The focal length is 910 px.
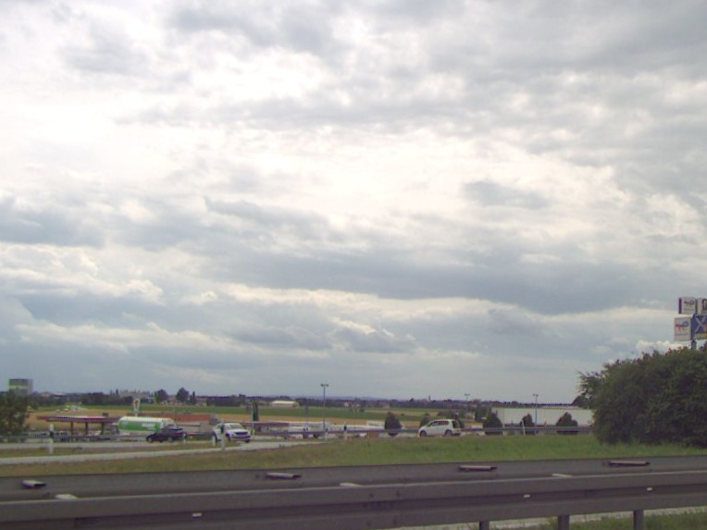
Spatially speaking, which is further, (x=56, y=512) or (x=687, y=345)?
(x=687, y=345)

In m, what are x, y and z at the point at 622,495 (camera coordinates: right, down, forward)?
(2.25, 1.84, 7.36)

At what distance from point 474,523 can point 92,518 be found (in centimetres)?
399

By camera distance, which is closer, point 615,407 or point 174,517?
point 174,517

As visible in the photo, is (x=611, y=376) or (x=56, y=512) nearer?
(x=56, y=512)

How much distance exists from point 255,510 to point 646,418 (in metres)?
45.4

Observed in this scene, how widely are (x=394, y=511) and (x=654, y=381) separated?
153 ft

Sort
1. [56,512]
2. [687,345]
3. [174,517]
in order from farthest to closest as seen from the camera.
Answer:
[687,345], [174,517], [56,512]

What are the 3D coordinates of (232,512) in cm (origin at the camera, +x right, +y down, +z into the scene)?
(-78, 154, 580)

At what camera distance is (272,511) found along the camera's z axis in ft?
19.3

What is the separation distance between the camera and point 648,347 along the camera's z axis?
49.5 metres

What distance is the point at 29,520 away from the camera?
17.2ft

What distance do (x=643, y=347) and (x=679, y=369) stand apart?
508 centimetres

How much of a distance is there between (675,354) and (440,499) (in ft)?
153

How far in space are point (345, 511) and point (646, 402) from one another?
1774 inches

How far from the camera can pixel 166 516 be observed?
5620mm

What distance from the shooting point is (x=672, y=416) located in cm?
4772

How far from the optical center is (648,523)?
9.41 metres

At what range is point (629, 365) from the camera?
49900 mm

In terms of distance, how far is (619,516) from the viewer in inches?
374

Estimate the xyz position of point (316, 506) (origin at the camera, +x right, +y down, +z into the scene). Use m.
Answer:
(-0.25, 1.58, 6.09)

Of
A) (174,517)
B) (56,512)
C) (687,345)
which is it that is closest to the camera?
(56,512)

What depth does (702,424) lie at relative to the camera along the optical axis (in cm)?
4609
